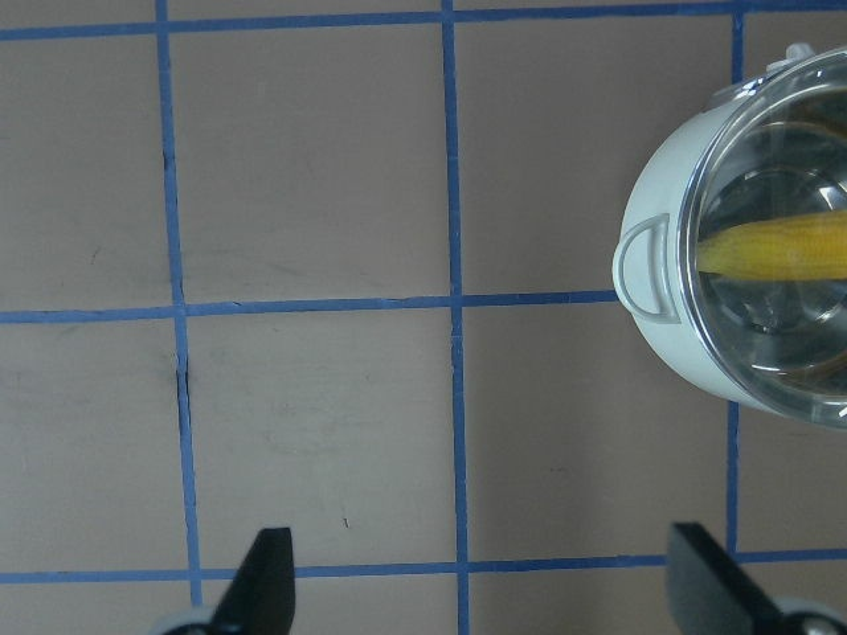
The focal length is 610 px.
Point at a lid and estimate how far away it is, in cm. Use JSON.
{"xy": [762, 224], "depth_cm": 44.5}
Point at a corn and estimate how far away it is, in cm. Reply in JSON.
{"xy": [798, 248], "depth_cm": 43.6}
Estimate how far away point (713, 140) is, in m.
0.389
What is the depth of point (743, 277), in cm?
44.6
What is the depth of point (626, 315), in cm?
53.0
